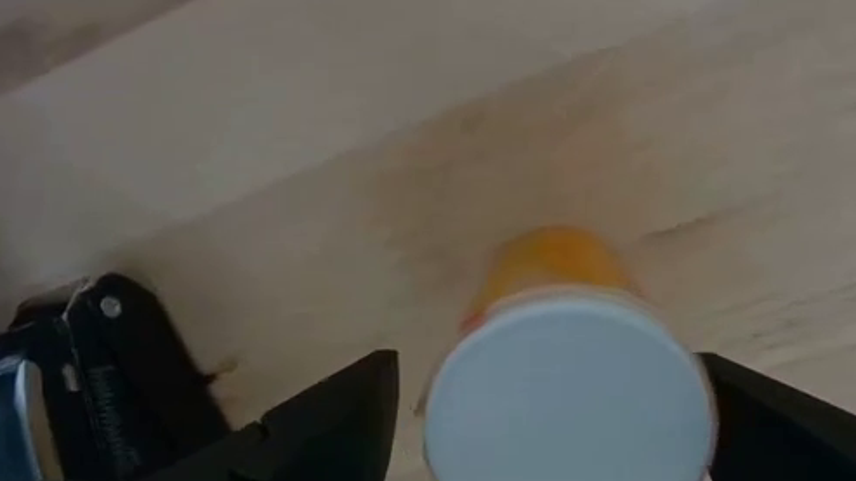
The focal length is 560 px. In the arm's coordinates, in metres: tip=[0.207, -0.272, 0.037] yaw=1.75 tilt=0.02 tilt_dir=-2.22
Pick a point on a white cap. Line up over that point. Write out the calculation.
White cap: at (570, 414)
Spot straight below the gripper: (551, 381)
Error right in the image ≈ 0.001 m
Error up in the image ≈ 0.012 m (as if seen from straight overhead; perspective puts the point's pixel below the landing spot)
Image right, in the arm's axes = (cos(yaw), sin(yaw)) = (cos(1.75), sin(1.75)) = (-0.178, 0.984)
Image up, in the arm's axes = (-sin(yaw), cos(yaw)) = (-0.984, -0.178)
Move = error right × image right + error up × image up = 0.001 × (-0.178, 0.984) + 0.012 × (-0.984, -0.178) = (-0.012, -0.001) m
Goal = tip + move = (0.207, -0.272) + (-0.012, -0.001) = (0.195, -0.273) m
Distance to move = √((-0.012)² + (-0.001)²) = 0.012 m
Already lined up (within 0.02 m)? 0.012 < 0.02, so yes
